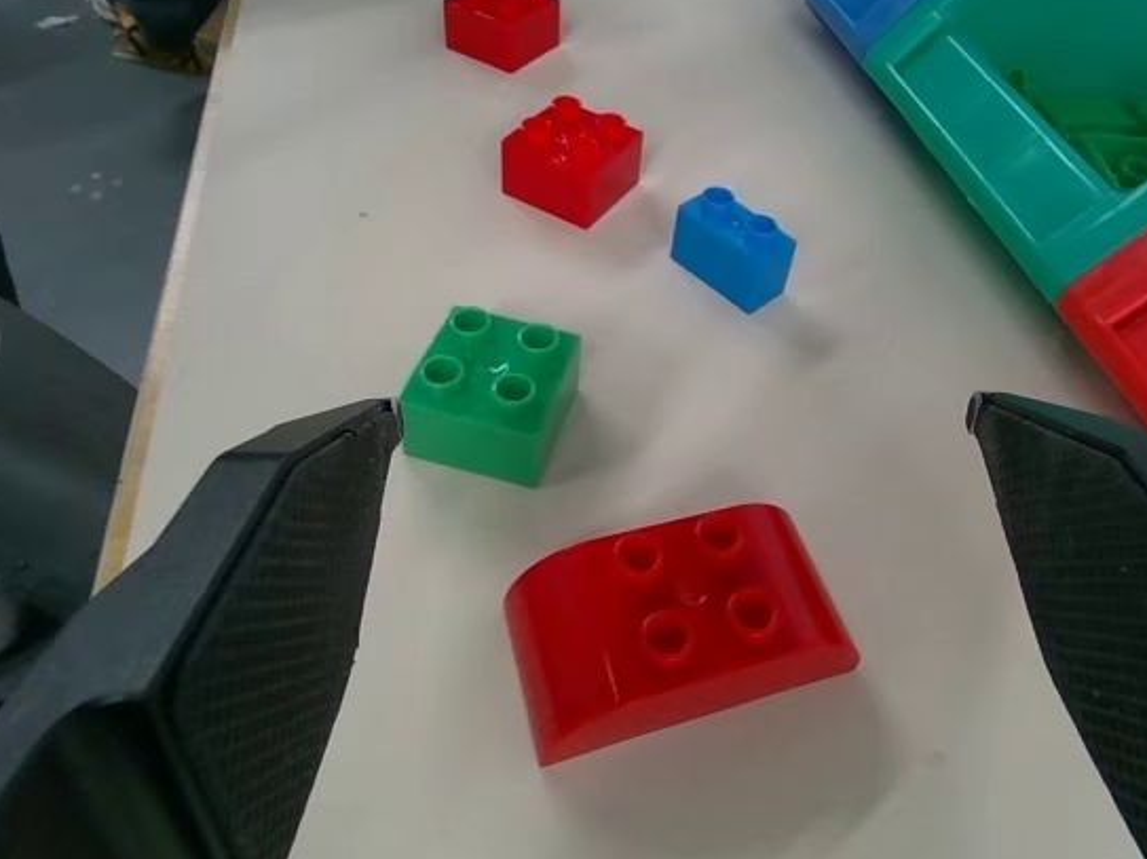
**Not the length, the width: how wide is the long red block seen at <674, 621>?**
Approximately 1.3 inches.

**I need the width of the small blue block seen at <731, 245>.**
Approximately 1.0 inches.

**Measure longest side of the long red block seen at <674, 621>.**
Approximately 2.2 inches.

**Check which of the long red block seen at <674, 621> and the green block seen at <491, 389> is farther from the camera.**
The green block.

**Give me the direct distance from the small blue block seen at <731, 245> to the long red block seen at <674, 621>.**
Approximately 4.4 inches.

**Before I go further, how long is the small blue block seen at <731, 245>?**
Approximately 1.4 inches.

